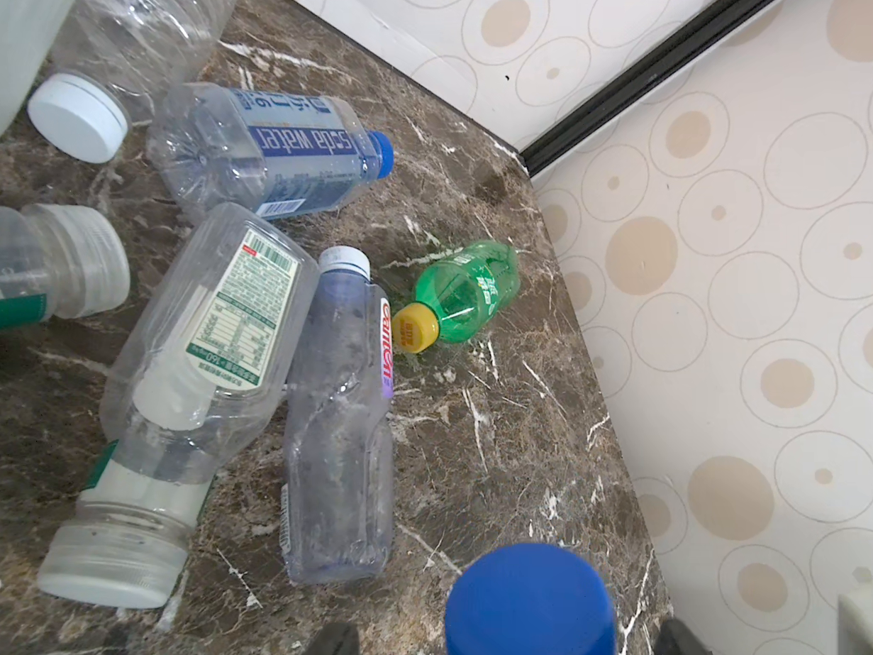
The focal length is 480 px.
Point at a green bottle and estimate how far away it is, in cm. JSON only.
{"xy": [467, 284], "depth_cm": 36.6}
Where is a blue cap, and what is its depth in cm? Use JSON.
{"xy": [529, 604], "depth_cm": 8.1}
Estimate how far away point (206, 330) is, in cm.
19.4
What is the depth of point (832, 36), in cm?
55.2
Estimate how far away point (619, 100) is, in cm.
67.0
